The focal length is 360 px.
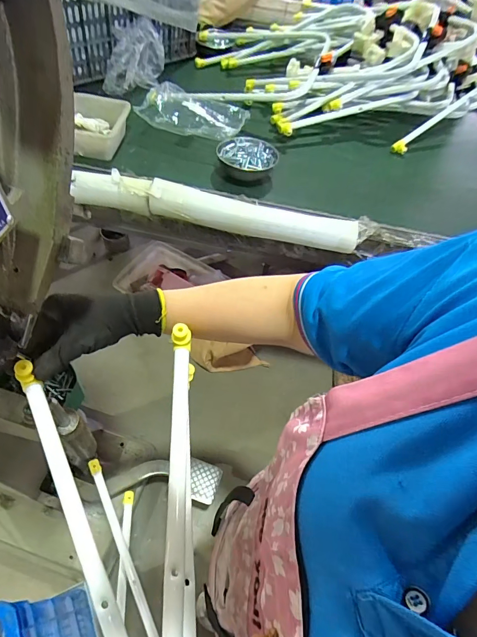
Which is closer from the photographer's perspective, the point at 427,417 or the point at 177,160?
the point at 427,417

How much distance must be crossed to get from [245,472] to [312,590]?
47.91 inches

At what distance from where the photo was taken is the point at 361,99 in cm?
111.8

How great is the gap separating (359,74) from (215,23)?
752 millimetres

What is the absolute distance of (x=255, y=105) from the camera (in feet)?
3.779

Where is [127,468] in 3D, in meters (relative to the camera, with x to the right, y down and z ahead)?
(-0.388, 0.524, 1.183)

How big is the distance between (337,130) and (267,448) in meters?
1.095

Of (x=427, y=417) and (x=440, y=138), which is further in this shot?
(x=440, y=138)

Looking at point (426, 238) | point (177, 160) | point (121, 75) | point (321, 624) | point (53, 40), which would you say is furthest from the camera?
point (121, 75)

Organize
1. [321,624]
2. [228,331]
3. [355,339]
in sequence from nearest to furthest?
[321,624], [355,339], [228,331]

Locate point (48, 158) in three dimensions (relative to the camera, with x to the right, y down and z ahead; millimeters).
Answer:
(-131, -108, 251)

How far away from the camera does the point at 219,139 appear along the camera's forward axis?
39.87 inches

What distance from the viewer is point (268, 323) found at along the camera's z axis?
397mm

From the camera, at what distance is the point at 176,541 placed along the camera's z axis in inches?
11.28

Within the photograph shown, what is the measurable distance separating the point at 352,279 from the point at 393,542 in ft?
0.705

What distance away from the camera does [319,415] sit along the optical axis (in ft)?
0.820

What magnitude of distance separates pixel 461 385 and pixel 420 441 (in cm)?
3.6

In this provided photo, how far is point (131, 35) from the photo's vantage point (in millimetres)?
1115

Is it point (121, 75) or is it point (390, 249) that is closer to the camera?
point (390, 249)

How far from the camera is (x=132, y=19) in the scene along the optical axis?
1127 mm

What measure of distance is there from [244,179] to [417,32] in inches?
29.26

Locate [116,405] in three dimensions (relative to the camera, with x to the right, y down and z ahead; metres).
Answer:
(-0.504, 0.362, 1.423)

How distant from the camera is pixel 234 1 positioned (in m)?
1.505
